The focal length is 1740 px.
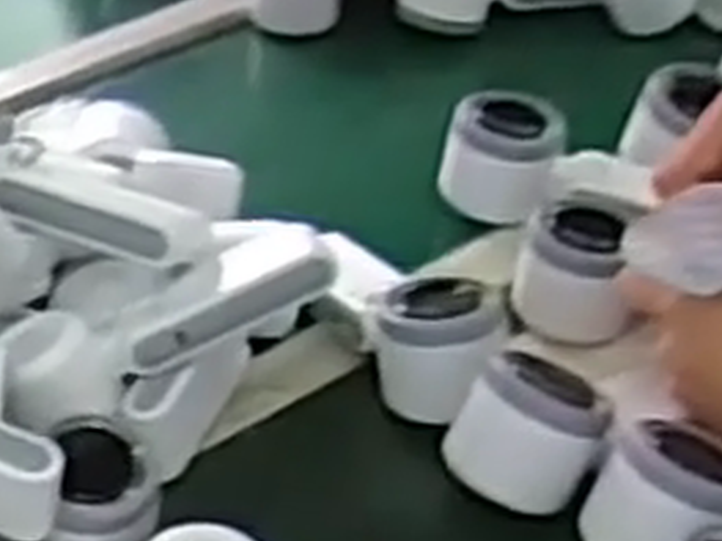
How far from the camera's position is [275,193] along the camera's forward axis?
1.21 m

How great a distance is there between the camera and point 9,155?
32.49 inches

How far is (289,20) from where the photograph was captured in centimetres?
118.3

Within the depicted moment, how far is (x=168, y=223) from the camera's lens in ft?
2.57

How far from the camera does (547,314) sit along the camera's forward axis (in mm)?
876

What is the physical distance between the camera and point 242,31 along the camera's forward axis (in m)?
1.19

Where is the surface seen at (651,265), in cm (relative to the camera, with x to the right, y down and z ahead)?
(12.2, -0.2, 76.8)

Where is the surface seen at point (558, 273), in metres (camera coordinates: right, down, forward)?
(0.094, 0.002, 0.870)

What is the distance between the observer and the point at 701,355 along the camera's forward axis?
0.77m

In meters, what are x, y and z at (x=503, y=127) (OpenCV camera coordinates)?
(0.074, -0.076, 0.951)

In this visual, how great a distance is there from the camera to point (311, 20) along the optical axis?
46.64 inches

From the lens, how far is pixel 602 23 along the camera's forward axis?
1.18m
